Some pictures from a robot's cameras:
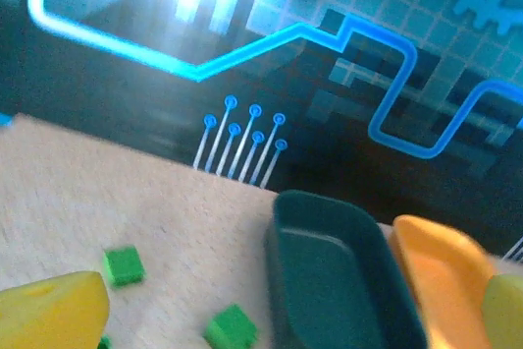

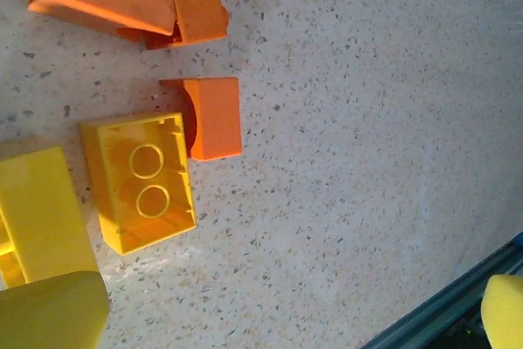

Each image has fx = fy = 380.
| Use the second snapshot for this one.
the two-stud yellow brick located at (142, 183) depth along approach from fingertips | 5.3 cm |
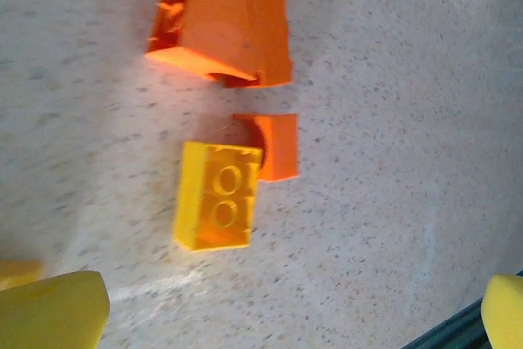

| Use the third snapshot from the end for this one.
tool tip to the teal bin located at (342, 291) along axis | 29.2 cm |
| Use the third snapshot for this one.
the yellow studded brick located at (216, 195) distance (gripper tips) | 8.8 cm |
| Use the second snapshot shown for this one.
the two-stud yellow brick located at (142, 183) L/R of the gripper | Left |
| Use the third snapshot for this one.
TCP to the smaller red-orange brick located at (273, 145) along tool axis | 9.5 cm |
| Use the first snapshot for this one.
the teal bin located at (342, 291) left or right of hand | Right |
